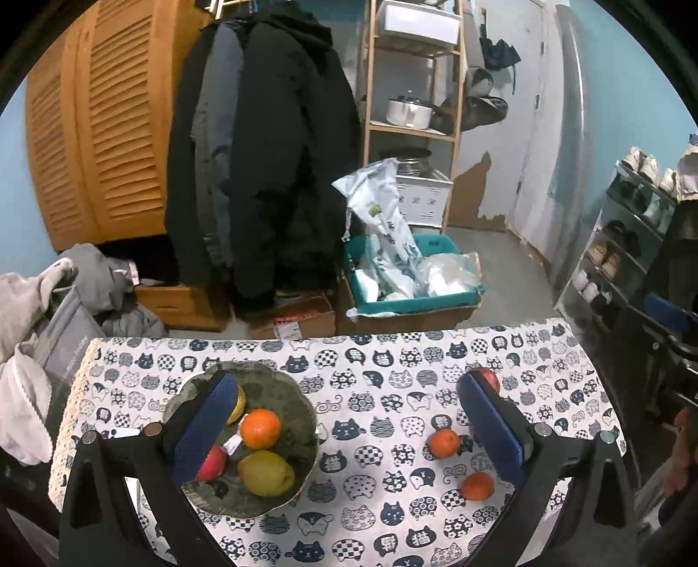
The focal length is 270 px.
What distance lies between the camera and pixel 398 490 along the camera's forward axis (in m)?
0.282

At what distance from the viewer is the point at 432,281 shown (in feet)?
2.169

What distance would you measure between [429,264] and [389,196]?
204 mm

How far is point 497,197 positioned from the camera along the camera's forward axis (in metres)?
1.617

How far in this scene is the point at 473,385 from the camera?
94 millimetres

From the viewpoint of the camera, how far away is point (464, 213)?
1703 mm

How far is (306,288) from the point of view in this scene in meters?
0.936

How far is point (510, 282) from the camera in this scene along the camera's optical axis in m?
1.313

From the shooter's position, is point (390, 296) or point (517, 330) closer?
point (517, 330)

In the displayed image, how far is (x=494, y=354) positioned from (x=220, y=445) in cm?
51.9

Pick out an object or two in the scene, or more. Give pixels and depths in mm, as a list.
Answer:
- bowl (301, 436): 344 mm
- yellow fruit (266, 473): 256 mm
- red fruit (214, 462): 265 mm

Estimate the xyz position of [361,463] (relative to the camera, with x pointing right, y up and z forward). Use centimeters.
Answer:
(2.0, -22.7, 30.7)

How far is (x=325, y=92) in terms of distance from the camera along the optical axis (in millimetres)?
490

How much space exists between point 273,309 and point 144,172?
60.0cm

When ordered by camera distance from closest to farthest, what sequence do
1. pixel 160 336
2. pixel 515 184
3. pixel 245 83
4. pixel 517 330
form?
pixel 245 83
pixel 517 330
pixel 160 336
pixel 515 184

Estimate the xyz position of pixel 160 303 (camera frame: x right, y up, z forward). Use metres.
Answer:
(-0.679, -0.035, 0.802)

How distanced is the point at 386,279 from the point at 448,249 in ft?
0.926

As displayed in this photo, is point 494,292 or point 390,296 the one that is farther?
point 494,292
